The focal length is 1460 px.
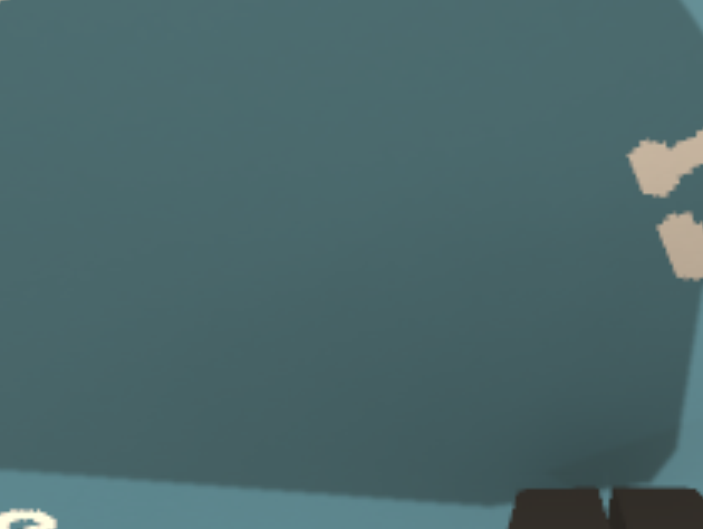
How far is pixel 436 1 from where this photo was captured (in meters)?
0.070

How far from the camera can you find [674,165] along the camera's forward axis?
0.281 ft

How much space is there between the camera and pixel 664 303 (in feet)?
0.329

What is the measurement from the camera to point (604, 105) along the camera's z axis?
80mm
